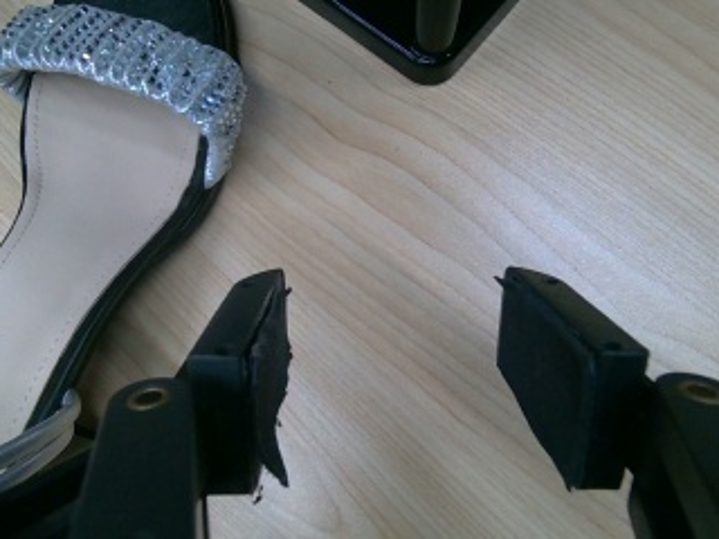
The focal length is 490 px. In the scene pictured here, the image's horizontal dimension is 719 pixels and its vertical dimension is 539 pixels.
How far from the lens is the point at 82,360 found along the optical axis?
0.150 m

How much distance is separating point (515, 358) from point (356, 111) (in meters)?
0.131

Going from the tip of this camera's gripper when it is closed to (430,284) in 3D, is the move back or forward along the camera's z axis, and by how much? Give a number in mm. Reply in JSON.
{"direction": "forward", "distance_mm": 70}

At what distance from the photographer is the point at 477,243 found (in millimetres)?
184

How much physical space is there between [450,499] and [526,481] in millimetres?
27

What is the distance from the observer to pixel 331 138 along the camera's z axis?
195mm

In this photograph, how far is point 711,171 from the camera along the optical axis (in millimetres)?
184

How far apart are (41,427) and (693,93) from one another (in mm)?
248

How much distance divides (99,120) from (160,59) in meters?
0.047

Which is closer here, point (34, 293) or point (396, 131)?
point (34, 293)

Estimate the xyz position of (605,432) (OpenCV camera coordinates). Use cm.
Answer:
(3.7, 2.5, 7.4)

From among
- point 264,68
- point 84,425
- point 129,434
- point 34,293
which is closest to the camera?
point 129,434

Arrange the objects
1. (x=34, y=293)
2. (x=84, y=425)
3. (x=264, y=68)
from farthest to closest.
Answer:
(x=264, y=68) > (x=84, y=425) > (x=34, y=293)

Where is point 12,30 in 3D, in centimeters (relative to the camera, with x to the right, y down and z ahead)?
(-12.1, -8.3, 16.7)

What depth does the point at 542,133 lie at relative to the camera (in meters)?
0.191

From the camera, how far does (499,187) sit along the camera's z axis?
188mm

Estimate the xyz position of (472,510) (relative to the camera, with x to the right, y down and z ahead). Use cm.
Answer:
(3.9, 8.3, 16.7)

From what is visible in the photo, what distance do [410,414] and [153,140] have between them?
0.139m

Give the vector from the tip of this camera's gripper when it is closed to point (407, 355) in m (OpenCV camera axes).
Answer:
(0.010, 0.023, 0.065)

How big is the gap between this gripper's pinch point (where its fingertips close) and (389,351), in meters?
0.070

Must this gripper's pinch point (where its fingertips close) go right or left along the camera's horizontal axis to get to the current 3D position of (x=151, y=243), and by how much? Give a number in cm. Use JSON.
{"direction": "left", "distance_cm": 8.0}

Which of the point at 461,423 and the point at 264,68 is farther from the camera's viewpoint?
the point at 264,68

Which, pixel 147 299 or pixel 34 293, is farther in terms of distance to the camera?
pixel 147 299

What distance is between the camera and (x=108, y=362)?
184 mm

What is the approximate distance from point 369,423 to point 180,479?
0.127 meters

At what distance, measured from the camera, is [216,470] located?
0.241 feet

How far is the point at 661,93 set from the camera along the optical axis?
19.1 cm
